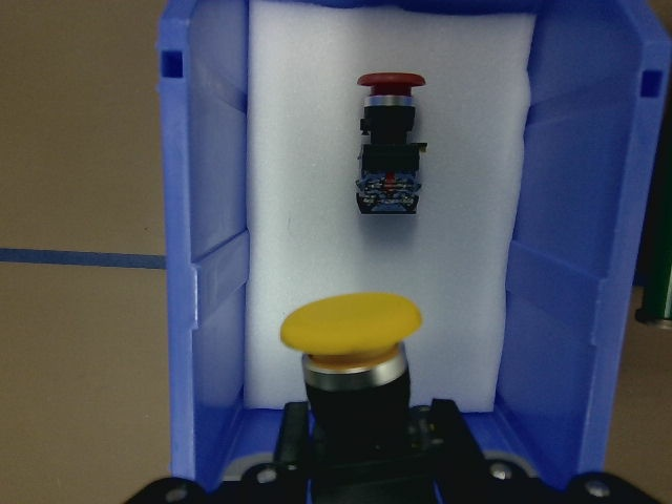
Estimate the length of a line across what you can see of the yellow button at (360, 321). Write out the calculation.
Real span: about 4.2 cm
Edge pixels: (280, 334), (420, 313)
Apparent span = sqrt((420 - 280)^2 + (334 - 313)^2) = 142 px
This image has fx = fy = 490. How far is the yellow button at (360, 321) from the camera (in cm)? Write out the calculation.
Distance = focal length * real span / apparent span = 490 * 4.2 / 142 = 14.5 cm
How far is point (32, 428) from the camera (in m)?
0.37
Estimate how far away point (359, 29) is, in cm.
29.1
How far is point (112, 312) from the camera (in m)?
0.35
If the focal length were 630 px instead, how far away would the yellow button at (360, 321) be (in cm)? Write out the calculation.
Distance = focal length * real span / apparent span = 630 * 4.2 / 142 = 18.6 cm
